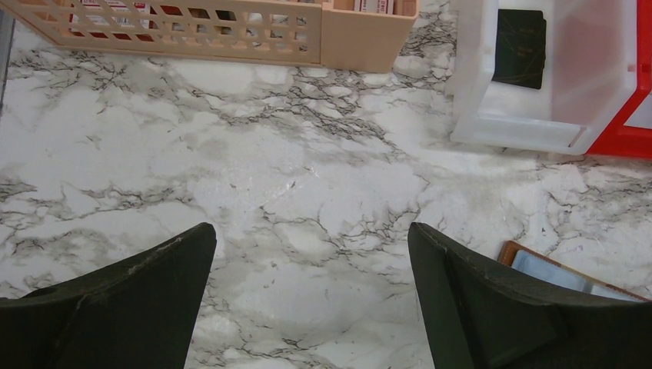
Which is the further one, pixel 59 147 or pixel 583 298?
pixel 59 147

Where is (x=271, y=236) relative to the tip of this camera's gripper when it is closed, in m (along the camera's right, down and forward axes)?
(-0.045, 0.025, 0.154)

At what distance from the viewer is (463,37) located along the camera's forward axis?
30.1 centimetres

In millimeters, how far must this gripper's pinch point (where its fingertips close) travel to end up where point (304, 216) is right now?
159

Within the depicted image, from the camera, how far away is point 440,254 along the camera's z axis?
11.0 centimetres

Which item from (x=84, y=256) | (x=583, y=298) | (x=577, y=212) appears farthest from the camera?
(x=577, y=212)

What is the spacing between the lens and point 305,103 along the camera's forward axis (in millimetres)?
318

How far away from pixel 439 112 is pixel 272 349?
0.269 metres

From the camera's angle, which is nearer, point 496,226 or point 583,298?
point 583,298

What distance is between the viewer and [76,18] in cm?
28.9

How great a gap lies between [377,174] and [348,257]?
0.268 feet

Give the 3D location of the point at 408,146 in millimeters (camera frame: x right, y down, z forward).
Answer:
(75, -40, 318)

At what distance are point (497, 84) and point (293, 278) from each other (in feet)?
0.886

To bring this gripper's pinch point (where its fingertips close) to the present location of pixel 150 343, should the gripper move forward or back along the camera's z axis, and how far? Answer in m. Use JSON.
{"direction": "back", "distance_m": 0.056}

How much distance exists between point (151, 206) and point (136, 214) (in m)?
0.015

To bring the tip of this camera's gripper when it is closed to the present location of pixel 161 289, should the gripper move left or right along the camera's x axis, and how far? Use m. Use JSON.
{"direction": "left", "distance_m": 0.043}

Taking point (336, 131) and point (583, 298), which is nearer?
point (583, 298)

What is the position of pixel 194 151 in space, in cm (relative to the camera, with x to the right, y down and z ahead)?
(-12.5, -3.5, 30.9)

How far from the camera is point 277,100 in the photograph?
318mm

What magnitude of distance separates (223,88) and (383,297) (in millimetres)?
245

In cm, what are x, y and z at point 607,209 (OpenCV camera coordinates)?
(26.9, 2.0, 31.9)

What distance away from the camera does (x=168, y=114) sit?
31.2cm

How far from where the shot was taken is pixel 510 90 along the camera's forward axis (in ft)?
1.065

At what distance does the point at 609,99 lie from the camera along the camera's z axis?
10.21 inches

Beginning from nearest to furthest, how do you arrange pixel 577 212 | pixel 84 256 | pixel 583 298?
1. pixel 583 298
2. pixel 84 256
3. pixel 577 212

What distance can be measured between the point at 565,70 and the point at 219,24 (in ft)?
1.039

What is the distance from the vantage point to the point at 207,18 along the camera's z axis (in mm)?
261
